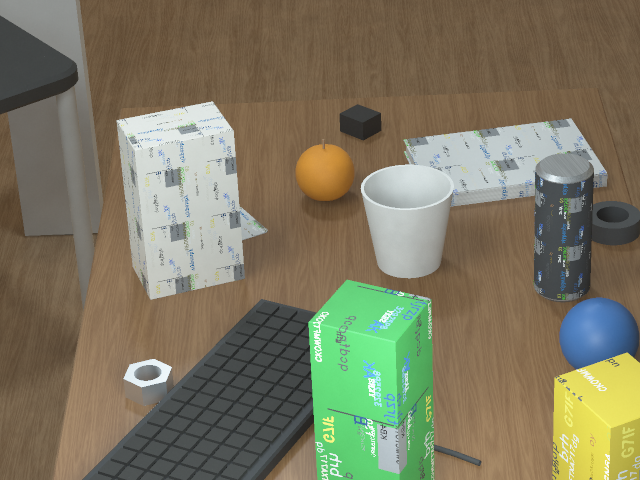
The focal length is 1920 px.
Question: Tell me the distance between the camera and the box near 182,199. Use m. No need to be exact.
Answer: 1.8

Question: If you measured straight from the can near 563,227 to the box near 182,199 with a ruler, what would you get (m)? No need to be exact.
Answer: 0.4

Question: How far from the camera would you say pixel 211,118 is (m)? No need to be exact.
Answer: 1.8

